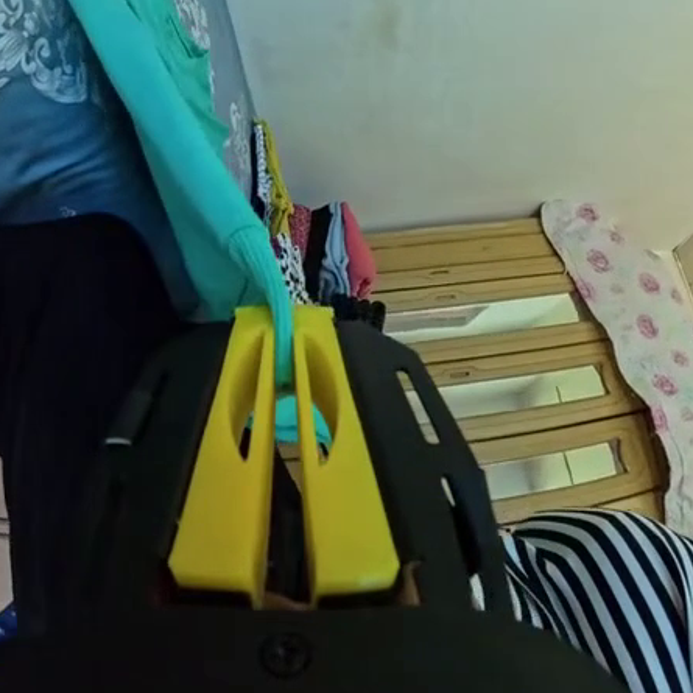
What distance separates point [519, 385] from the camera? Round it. Approx. 8 feet
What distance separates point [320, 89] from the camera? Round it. Approx. 6 feet
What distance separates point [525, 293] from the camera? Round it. Approx. 8 feet
